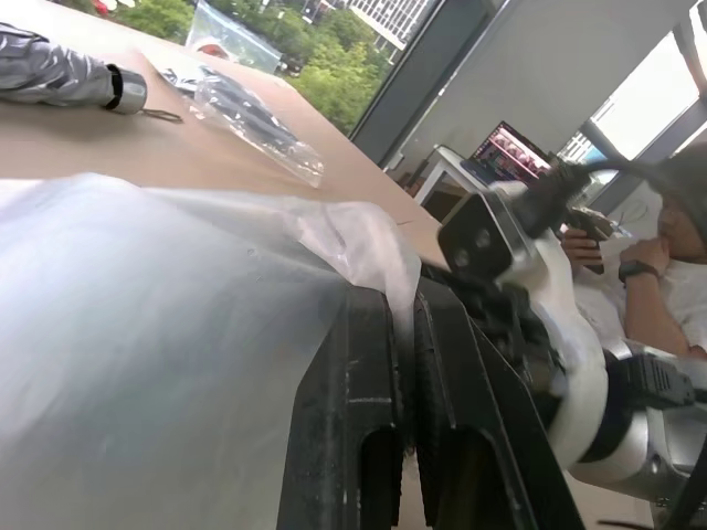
**depth from camera for the seated person seen at (675,275)**
90.3 centimeters

**Between the surface at (299,99) and the surface at (257,286), which is further from where the shot was taken?**
The surface at (299,99)

**camera to the surface at (615,295) distance pls**
92.0 centimeters

**I'd like to know the distance between the seated person seen at (675,275) and the surface at (604,389).**
95.4 centimeters

**Is the surface at (604,389) at less than 10 centimeters from the camera?**
No

**I'm checking: the surface at (544,402) further than 7 centimeters from the camera?**
Yes

